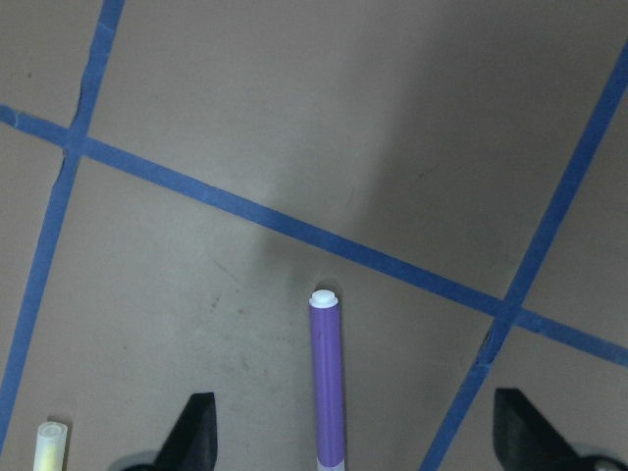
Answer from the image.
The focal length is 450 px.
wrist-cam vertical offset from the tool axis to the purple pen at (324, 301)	16 millimetres up
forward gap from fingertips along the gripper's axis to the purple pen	75 millimetres
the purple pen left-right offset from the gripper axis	9 millimetres to the left
